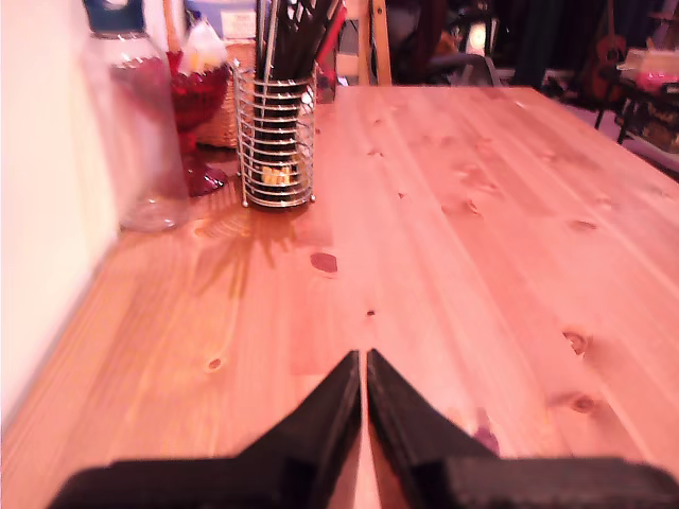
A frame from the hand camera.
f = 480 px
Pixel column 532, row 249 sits 51.8 cm from the camera.
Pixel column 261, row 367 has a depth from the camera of 36.1 cm.
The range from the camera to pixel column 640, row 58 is 234.8 cm.
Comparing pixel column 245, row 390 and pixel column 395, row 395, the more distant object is pixel column 245, row 390.
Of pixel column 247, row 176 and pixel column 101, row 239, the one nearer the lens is pixel column 101, row 239.
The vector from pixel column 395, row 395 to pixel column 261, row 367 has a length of 27.6 cm.
